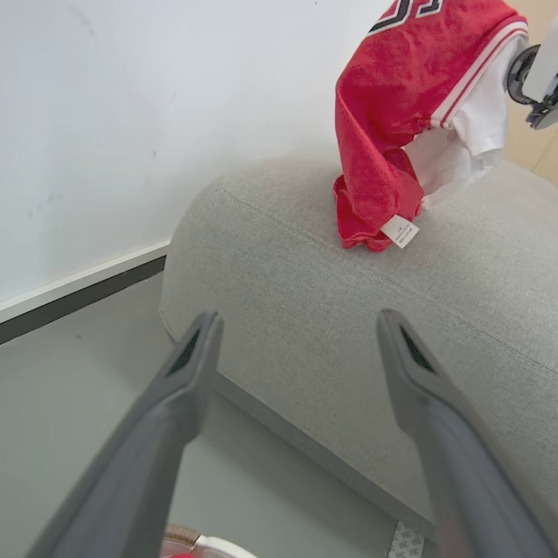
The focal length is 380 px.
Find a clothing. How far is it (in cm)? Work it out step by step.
Pixel: (441, 37)
Endpoints: (336, 100), (502, 139)
Size in the image = √((502 - 336)² + (139 - 100)²) = 171 px
Real size ≈ 14.6 cm
Depth = focal length · real size / size in the image = 380 · 14.6 / 171 = 32.4 cm
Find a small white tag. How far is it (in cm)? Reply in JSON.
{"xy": [400, 228], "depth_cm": 37.6}
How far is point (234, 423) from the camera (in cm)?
57.0
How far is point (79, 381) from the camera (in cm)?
55.0
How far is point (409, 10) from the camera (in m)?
0.299
